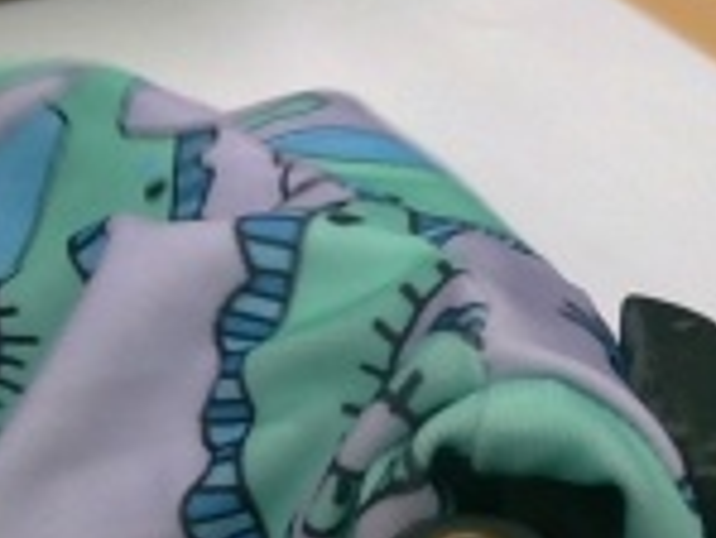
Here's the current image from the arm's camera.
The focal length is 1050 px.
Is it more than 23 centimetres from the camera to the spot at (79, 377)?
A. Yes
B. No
B.

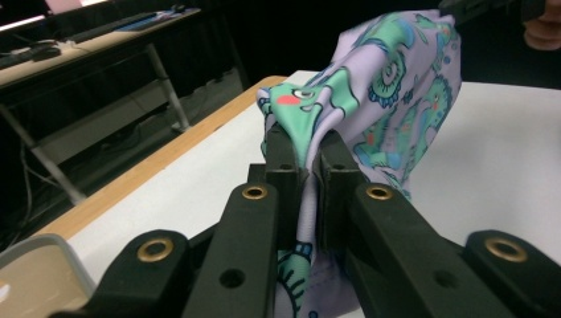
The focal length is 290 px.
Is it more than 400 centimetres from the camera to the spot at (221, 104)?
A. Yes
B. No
B.

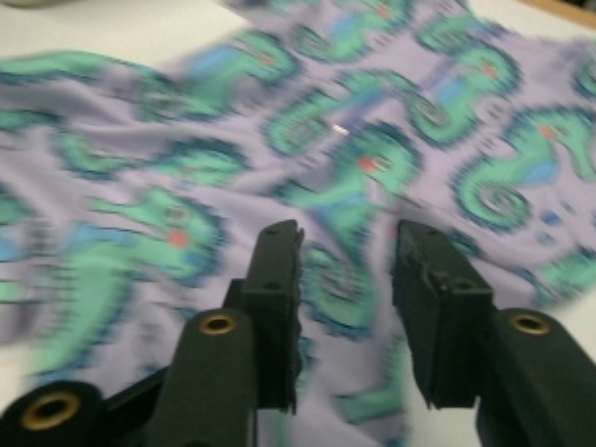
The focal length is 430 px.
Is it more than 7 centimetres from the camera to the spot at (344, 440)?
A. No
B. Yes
B.

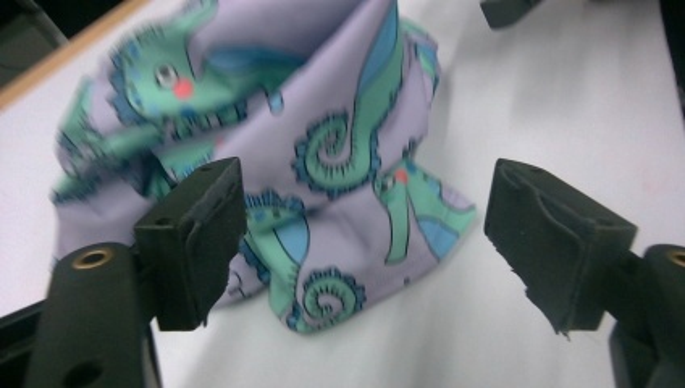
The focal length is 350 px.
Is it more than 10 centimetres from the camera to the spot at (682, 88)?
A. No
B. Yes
B.

